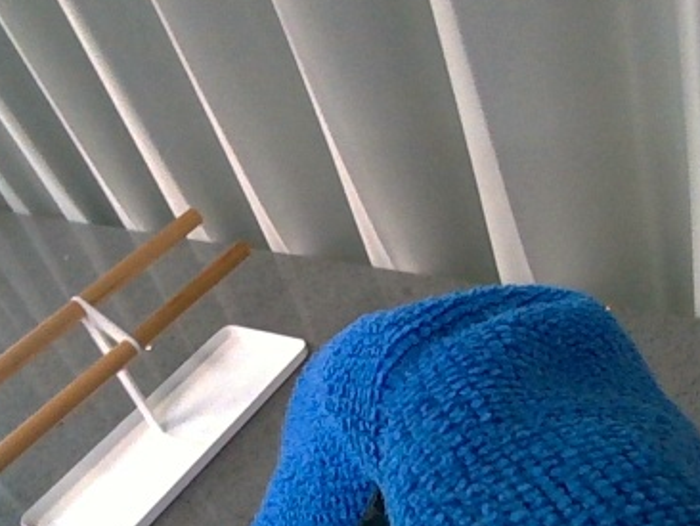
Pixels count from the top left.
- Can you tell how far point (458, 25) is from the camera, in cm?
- Roughly 51.7 cm from the viewpoint.
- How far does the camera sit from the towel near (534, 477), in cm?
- 6.8 cm or so.
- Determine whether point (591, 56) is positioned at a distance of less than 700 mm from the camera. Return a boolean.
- True
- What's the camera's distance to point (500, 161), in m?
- Around 0.567 m.
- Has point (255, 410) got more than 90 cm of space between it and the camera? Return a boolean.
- False
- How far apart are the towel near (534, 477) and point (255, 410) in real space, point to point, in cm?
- I'd say 56.9 cm.
